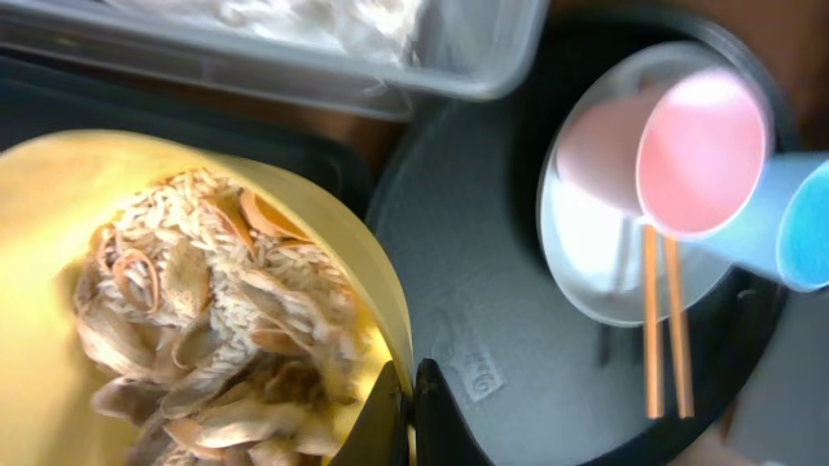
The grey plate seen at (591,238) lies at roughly 30 centimetres from the camera.
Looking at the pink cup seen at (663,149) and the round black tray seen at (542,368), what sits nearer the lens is the pink cup.
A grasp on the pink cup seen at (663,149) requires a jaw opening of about 9 centimetres.
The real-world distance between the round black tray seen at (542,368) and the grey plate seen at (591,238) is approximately 10 centimetres.
